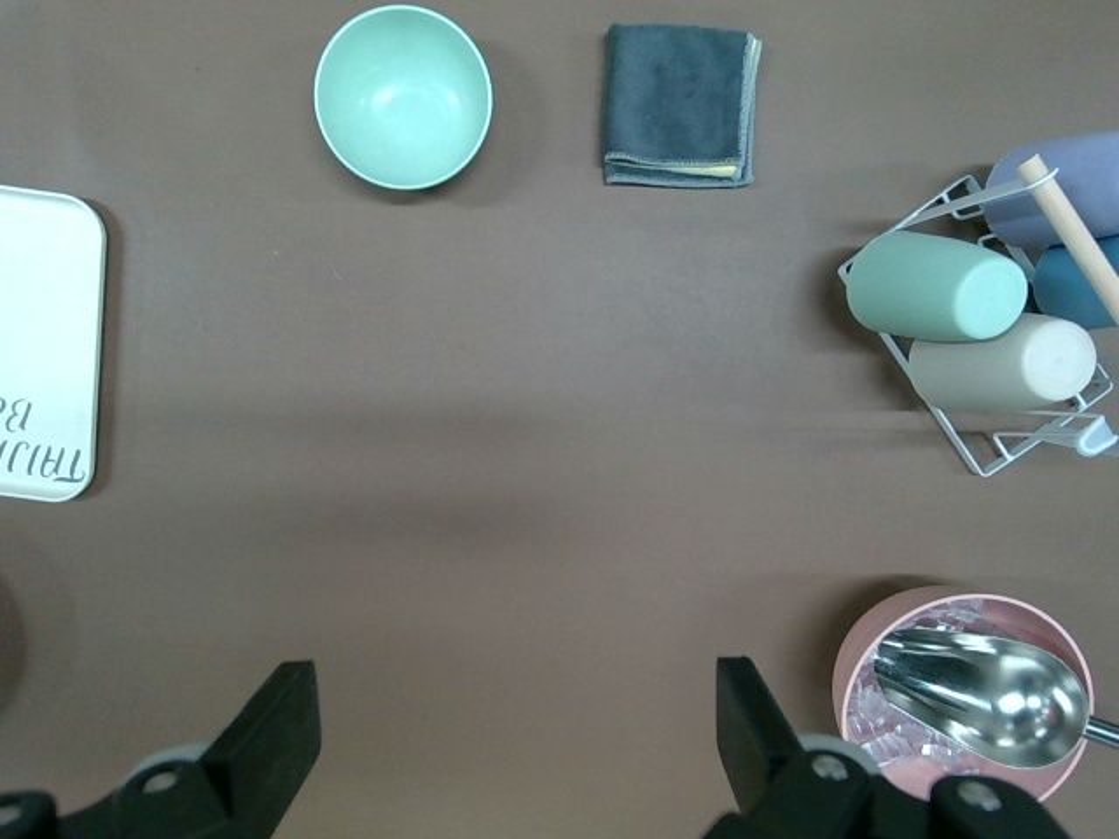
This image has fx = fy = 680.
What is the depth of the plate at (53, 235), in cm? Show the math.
Real size ≈ 26.5 cm
Edge pixels: (53, 194), (53, 500)
Size in pixels = 500 - 194 = 306 px
Depth = focal length × real size / size in pixels = 680 × 26.5 / 306 = 58.9 cm
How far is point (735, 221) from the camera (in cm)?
57.2
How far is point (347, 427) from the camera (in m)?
0.595
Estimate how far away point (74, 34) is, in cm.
55.7
